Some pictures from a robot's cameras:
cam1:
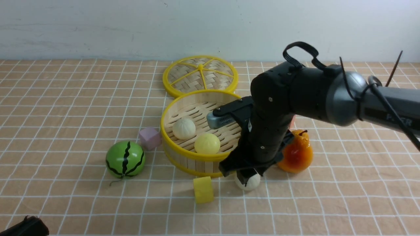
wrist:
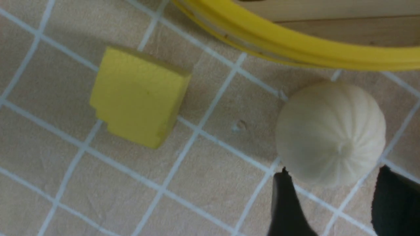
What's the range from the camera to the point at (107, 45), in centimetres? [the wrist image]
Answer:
16.8cm
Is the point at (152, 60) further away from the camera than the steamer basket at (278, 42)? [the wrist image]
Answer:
Yes
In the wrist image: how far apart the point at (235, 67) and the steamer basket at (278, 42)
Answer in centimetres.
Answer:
7.5cm
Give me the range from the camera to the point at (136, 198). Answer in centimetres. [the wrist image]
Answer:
18.3cm
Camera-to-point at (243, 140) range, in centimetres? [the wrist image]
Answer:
17.5cm
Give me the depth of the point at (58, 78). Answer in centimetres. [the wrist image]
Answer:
17.2cm
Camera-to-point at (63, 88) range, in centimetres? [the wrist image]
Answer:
17.3cm
